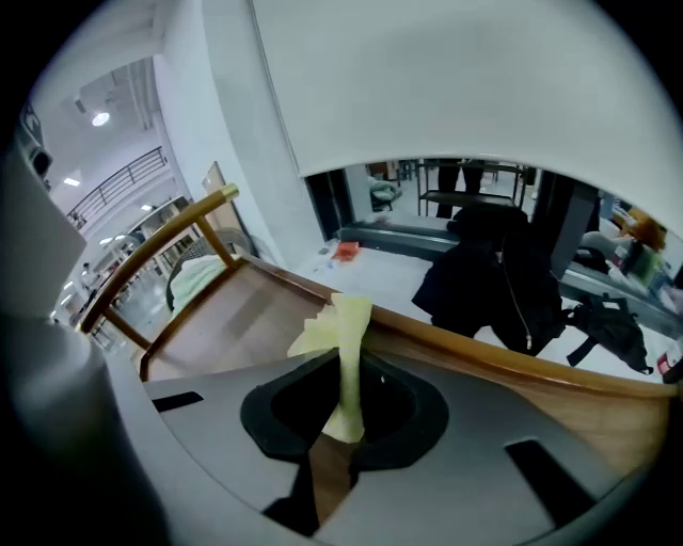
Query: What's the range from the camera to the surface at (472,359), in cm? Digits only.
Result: 8
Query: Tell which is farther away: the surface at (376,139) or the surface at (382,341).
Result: surface at (376,139)
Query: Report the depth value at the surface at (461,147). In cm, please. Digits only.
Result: 25
